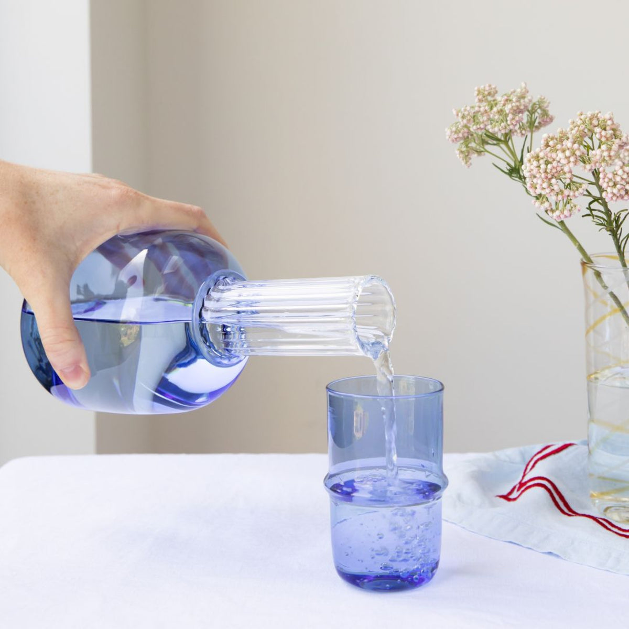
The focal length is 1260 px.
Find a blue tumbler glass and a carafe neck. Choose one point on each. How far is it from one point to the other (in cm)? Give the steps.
Blue tumbler glass: pixel (378, 498), depth ≈ 68.1 cm
Carafe neck: pixel (295, 317), depth ≈ 68.7 cm
Difference in the image plane ≈ 10.8 cm
Depth difference = 68.7 - 68.1 = 0.6 cm
Distance = sqrt(difference in the image plane^2 + depth difference^2) = sqrt(10.8^2 + 0.6^2) = 10.8 cm
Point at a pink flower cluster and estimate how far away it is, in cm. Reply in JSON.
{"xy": [496, 119], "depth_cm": 81.4}
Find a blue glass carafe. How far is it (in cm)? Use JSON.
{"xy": [197, 323], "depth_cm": 72.3}
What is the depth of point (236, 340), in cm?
72.6
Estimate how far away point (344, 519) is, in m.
0.69
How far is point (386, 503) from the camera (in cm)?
67.7
